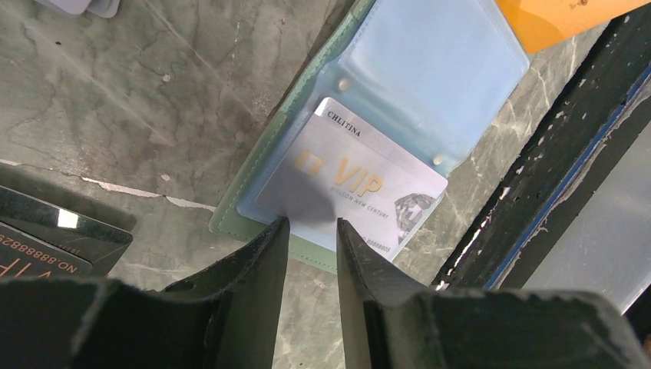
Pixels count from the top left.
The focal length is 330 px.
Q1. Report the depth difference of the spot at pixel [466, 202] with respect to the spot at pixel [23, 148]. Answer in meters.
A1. Approximately 0.114 meters

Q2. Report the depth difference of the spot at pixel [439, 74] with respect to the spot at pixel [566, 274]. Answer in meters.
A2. Approximately -0.205 meters

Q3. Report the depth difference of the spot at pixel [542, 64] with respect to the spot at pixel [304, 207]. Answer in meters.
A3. Approximately 0.038 meters

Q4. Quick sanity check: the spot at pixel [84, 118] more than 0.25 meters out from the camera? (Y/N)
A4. N

